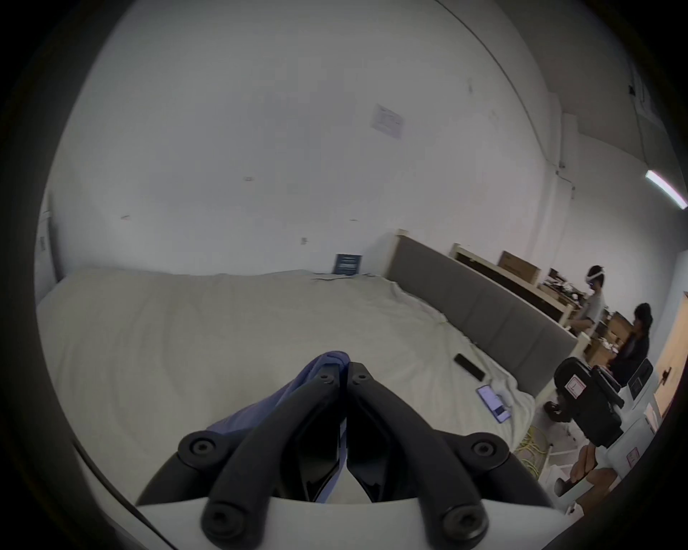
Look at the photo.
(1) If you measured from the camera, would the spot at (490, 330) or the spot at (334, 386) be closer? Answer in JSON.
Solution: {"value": "spot at (334, 386)"}
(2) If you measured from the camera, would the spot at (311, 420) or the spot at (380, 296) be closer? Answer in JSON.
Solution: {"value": "spot at (311, 420)"}
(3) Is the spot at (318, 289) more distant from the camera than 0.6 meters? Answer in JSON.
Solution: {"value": true}
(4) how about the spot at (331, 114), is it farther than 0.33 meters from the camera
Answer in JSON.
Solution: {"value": true}
